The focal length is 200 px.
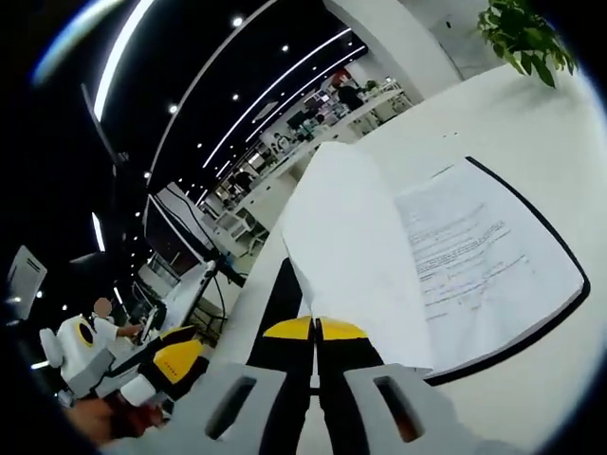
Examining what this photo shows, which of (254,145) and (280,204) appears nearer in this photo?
(280,204)

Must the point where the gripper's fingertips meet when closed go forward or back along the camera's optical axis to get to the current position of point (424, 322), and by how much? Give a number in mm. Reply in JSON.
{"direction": "forward", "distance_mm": 26}

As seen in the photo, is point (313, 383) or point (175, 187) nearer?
point (313, 383)

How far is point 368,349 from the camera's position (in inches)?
2.88

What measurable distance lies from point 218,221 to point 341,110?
12.094 feet

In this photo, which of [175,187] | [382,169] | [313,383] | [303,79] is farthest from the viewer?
[303,79]

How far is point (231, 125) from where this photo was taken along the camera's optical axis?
4583 mm

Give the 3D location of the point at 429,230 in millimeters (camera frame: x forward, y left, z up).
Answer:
(232, -155, 3)

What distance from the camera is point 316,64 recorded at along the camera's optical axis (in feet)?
15.26

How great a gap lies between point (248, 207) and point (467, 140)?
2856 mm

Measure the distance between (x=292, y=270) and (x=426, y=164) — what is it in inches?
14.77

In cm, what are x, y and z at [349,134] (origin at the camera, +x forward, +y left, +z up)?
(204.7, -43.0, 111.7)

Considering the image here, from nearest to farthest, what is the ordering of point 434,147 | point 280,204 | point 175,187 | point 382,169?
point 434,147, point 382,169, point 280,204, point 175,187

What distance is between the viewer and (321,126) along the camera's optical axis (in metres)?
3.06

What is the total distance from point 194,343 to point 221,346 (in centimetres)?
35.6

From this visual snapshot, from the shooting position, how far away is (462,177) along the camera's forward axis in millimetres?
243

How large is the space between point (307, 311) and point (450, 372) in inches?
9.05

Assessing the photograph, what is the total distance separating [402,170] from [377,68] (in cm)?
662.0

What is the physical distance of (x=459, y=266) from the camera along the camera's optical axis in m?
0.17

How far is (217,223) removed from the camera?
3.28 m

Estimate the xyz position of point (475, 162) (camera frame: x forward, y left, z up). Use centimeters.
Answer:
(24.5, -28.5, 12.2)

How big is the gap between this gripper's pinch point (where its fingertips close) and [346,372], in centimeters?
6.9

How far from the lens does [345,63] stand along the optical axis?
4572 millimetres

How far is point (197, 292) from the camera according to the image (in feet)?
1.33

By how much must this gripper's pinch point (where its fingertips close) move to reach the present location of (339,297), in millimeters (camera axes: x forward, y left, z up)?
(4, -15, 18)

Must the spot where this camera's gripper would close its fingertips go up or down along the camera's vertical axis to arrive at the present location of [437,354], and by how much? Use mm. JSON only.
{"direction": "down", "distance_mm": 42}

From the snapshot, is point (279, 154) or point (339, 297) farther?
point (279, 154)
